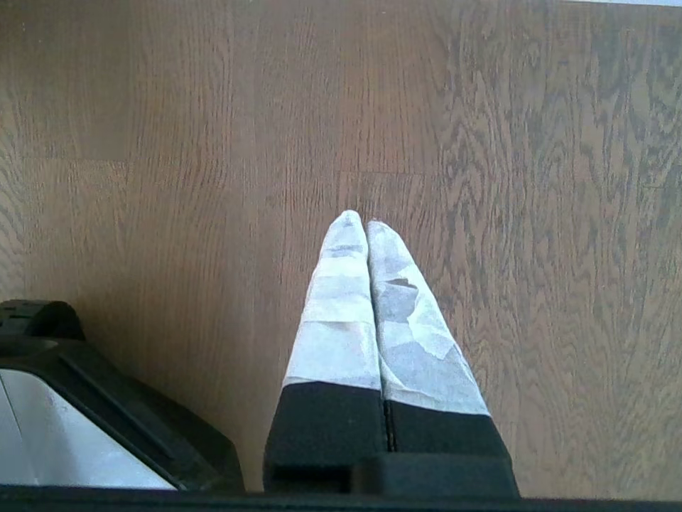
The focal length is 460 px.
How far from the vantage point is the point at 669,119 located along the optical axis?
560 millimetres

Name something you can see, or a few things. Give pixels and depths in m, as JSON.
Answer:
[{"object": "wood floor", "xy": [574, 212], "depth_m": 0.565}]

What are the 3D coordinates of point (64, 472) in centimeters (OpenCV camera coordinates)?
(-23.6, 18.4, 37.3)

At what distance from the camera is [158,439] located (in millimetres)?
391

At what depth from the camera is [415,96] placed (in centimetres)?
54.0

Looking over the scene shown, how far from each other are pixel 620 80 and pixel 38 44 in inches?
26.88

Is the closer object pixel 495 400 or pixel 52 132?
pixel 52 132

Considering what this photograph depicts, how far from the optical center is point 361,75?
53.5 centimetres

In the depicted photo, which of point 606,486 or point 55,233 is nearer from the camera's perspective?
point 55,233

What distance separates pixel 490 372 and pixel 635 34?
0.433 m

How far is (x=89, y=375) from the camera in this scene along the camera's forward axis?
38.3 cm

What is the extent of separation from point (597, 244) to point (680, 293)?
0.128 metres

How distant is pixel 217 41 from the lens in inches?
20.61

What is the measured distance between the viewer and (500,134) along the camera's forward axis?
21.59 inches

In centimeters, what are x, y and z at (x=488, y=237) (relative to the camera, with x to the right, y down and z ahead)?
(17.5, -2.2, 56.0)

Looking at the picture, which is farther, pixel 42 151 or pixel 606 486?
pixel 606 486

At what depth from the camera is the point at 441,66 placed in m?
0.538

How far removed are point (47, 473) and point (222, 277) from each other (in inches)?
10.23
